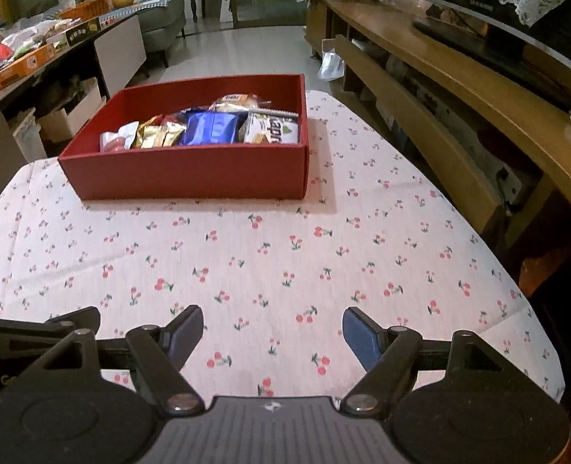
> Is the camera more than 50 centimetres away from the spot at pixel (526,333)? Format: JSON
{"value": false}
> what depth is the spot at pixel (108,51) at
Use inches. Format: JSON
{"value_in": 34.3}
